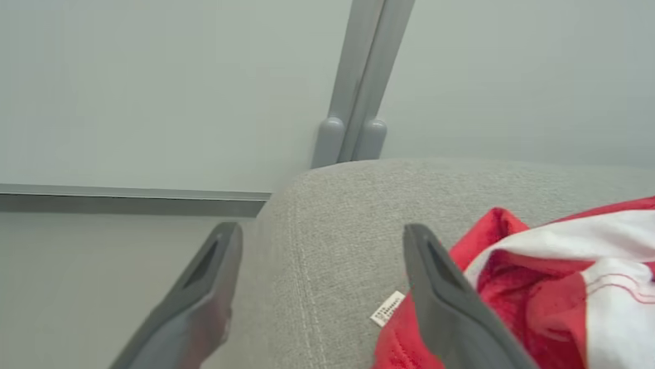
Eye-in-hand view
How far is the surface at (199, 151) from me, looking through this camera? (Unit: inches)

Around 24.5 inches.

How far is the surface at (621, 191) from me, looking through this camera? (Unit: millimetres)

Its depth is about 386 millimetres.

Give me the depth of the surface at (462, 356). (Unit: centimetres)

About 7.2 centimetres from the camera.

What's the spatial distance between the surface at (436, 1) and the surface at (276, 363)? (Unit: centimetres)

Roughly 48.5 centimetres.

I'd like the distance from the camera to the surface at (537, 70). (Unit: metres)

Roughly 0.634 metres from the viewpoint.

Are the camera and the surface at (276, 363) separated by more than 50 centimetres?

Nope

